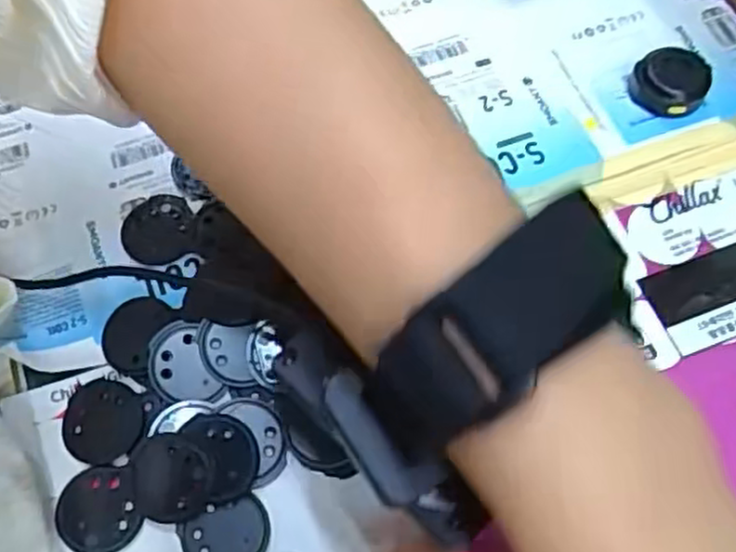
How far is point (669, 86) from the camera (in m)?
0.303
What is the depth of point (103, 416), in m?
0.257
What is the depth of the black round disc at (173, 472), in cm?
24.7
